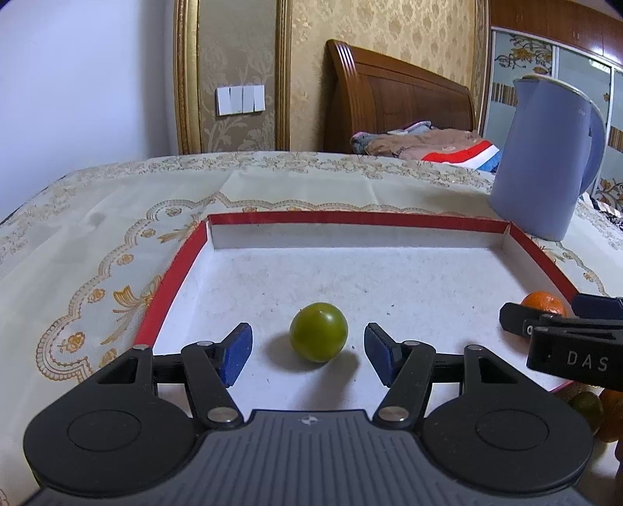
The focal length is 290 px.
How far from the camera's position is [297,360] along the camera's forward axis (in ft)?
0.548

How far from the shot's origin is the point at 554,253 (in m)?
0.284

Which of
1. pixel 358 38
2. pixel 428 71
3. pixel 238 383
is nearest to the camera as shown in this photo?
pixel 238 383

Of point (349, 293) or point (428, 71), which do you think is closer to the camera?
point (349, 293)

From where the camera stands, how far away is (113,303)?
0.193m

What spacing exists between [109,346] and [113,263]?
0.363 ft

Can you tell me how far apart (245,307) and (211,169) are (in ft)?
1.112

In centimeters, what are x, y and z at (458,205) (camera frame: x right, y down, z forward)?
(21.6, -7.8, 38.0)

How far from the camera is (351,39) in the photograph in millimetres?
1021

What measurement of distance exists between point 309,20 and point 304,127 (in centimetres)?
46.1

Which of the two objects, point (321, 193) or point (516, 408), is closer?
point (516, 408)

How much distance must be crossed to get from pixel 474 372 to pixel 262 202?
1.029 feet

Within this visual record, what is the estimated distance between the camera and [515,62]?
213.6 centimetres

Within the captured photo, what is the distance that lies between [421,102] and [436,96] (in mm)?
245

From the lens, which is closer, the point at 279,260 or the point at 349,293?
the point at 349,293

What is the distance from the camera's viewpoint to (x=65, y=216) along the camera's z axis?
1.042 feet

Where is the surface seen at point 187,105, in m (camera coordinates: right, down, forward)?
(-0.340, -0.433, 0.688)

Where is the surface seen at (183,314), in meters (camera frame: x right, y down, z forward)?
(-0.085, 0.037, 0.183)

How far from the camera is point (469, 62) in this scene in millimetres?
1885

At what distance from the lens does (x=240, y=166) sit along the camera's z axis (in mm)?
471

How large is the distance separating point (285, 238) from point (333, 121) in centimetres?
102.0

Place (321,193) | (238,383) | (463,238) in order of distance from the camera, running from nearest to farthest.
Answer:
(238,383) → (463,238) → (321,193)

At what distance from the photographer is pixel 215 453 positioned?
4.6cm
